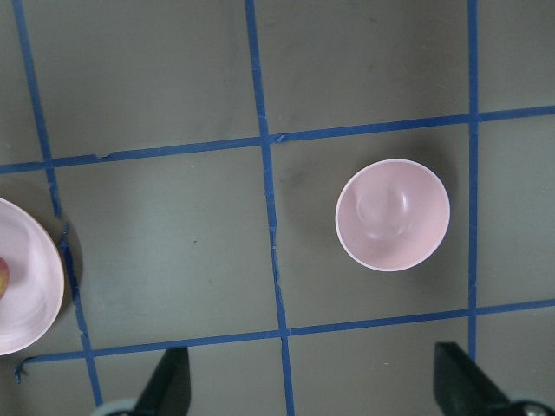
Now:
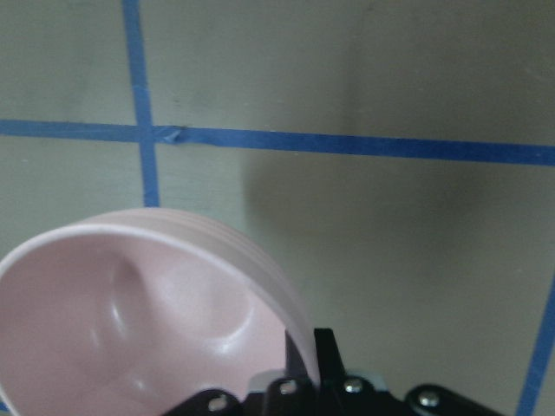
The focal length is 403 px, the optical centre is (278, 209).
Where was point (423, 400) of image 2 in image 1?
on the gripper
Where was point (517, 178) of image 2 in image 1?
[443, 132]
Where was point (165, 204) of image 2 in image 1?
[276, 176]
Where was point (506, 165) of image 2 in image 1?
[438, 126]
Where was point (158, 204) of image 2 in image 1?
[272, 177]
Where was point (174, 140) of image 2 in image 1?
[281, 141]
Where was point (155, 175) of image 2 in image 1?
[271, 161]
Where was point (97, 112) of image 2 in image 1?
[238, 132]
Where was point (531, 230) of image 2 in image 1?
[455, 155]
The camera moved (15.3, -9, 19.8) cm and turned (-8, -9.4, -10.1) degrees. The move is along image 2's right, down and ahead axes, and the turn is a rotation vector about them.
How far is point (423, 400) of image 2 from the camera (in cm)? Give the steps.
In image 1: it moves with the camera, so can't triangulate
Estimated depth ≈ 10.4 cm
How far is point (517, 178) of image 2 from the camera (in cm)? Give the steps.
In image 1: (443, 132)
Lens distortion: small
With the camera's turn undone = (443, 132) rotated by (8, 9.4, 10.1) degrees = (552, 103)
Disparity in y = 103 - 178 = -75 px
Pixels from centre = 103 - 209 = -106 px
Depth = (focal length × move down - pixels from centre × move ahead) / disparity = (403 × (-9) - (-106) × 19.8) / (-75) = (-3627 - (-2098.8)) / (-75) = -1528.2 / (-75) = 20.4 cm
